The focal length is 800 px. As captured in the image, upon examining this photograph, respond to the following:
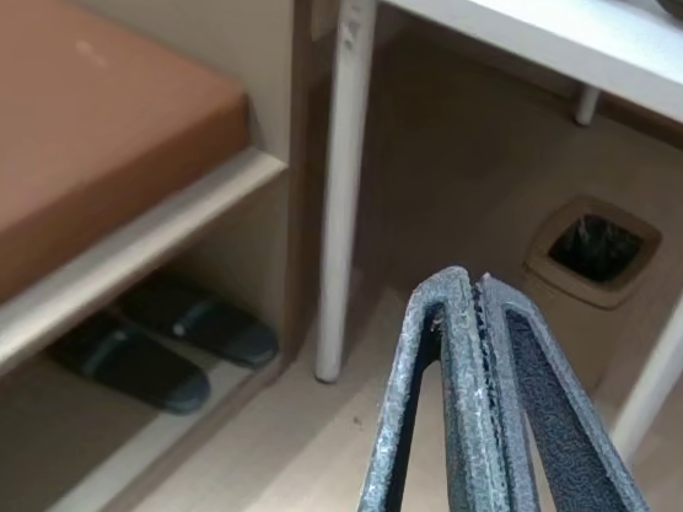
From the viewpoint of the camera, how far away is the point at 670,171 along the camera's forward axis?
182.9 cm

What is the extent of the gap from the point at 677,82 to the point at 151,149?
0.528m

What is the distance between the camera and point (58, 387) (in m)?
1.129

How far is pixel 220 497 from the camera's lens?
1.098m

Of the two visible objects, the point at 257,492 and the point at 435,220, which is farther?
the point at 435,220

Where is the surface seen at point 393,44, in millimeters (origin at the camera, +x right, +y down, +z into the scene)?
(138, -531, 2078)

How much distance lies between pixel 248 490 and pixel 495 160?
3.174ft

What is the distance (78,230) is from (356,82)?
1.126ft

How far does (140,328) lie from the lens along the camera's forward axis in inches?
47.30

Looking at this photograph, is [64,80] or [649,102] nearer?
[649,102]

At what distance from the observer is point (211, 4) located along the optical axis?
3.123ft

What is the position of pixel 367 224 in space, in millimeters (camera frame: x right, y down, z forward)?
(55, -57, 1560)

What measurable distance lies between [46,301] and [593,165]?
134.7cm

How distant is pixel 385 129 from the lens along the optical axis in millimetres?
1796

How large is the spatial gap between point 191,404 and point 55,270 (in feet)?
1.171

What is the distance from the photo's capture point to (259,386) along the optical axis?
4.028 feet

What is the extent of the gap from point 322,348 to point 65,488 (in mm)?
408

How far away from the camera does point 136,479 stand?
105.0 cm

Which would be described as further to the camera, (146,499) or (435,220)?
(435,220)

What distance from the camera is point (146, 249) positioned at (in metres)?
0.876

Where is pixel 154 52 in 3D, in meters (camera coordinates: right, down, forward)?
(-0.224, -0.243, 1.006)

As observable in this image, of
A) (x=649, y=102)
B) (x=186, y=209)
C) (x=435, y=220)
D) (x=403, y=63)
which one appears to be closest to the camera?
(x=649, y=102)

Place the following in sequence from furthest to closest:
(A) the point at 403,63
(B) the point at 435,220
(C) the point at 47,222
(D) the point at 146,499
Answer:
(A) the point at 403,63
(B) the point at 435,220
(D) the point at 146,499
(C) the point at 47,222
